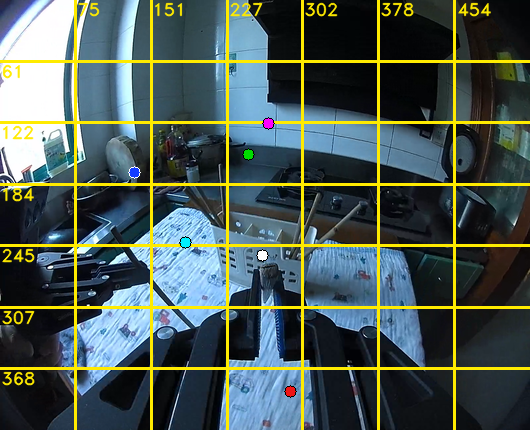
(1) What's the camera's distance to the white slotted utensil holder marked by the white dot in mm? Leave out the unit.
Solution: 360
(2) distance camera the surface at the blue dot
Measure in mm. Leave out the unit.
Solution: 802
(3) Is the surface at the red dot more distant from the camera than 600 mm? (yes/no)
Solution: no
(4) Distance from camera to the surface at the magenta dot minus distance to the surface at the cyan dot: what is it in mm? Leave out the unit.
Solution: 518
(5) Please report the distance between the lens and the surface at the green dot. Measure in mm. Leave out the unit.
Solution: 1184
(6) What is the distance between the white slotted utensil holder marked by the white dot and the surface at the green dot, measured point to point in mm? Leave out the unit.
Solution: 958
